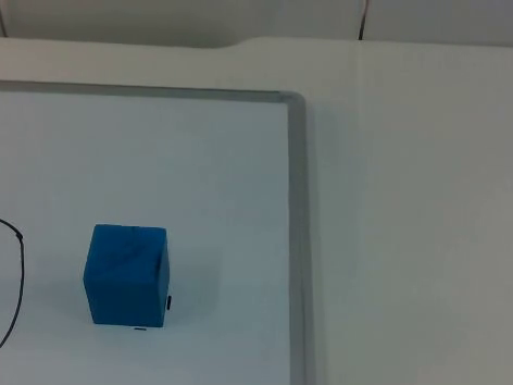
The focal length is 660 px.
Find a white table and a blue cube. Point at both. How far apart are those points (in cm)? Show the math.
White table: pixel (443, 273), depth ≈ 50.0 cm
Blue cube: pixel (129, 275), depth ≈ 42.6 cm
Offset across the image ≈ 22.6 cm
Depth offset = 50.0 - 42.6 = 7.4 cm
Total distance = √(offset across the image² + depth offset²) = √(22.6² + 7.4²) = 23.8 cm
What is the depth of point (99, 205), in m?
0.54
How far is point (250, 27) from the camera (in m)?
0.71
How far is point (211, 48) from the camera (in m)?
0.73
